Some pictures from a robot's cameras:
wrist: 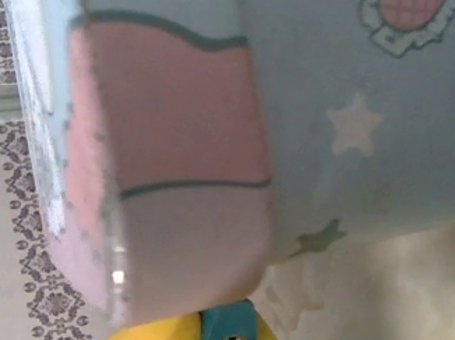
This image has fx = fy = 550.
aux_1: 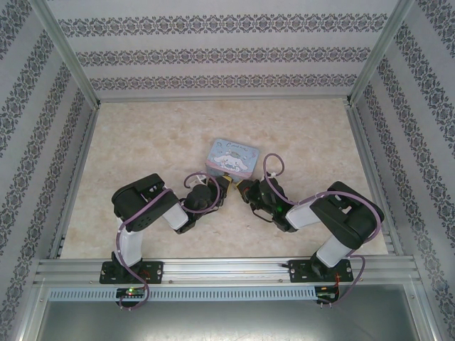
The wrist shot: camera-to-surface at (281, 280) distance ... 8 inches
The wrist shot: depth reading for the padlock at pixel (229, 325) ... 4 inches
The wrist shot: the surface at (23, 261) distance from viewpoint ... 29 inches
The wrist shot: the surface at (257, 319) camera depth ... 5 inches
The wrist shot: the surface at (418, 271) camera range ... 5 inches
